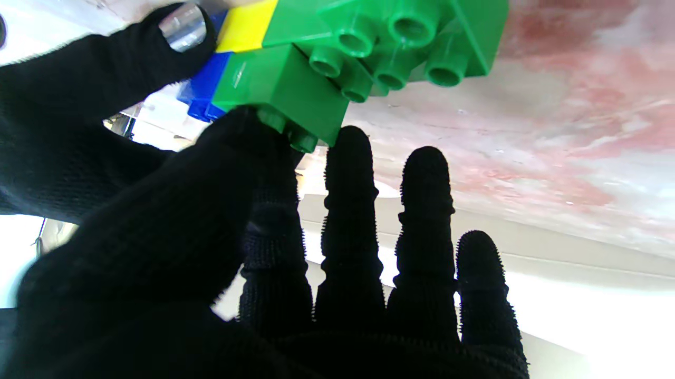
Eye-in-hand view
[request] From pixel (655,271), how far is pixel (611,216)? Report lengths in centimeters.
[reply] 14.4 cm
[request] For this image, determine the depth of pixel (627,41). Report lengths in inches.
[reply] 2.9 in
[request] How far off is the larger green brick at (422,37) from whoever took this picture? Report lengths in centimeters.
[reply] 5.9 cm
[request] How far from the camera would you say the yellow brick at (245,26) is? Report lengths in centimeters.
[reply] 9.5 cm
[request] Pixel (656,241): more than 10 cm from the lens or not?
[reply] Yep
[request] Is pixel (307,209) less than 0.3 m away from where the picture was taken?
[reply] Nope
